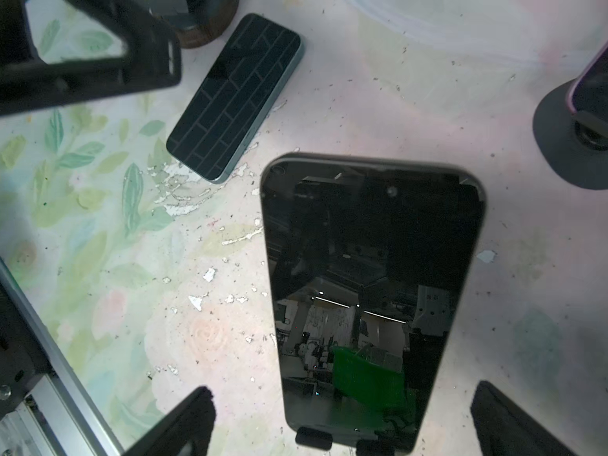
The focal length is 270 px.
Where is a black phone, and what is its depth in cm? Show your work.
Position in the image: (226, 112)
Opposite edges: (191, 169), (279, 25)
Size in the image = √((279 - 191)² + (169 - 25)²) = 169 px
Physical size ≈ 14.7 cm
Depth = focal length × physical size / size in the image = 270 × 14.7 / 169 = 23.5 cm
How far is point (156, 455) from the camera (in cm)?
6.6
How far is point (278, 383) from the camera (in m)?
0.207
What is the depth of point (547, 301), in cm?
18.6
